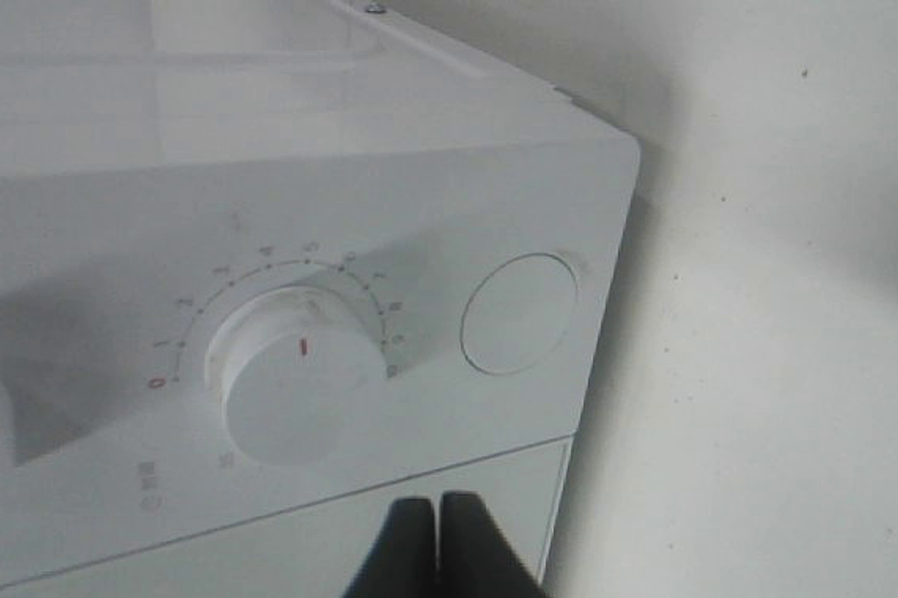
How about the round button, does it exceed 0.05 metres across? no
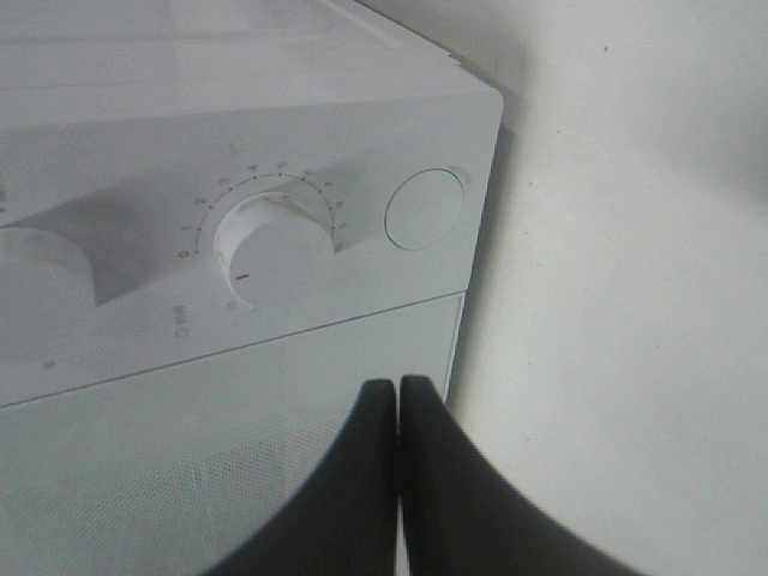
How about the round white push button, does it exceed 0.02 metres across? yes
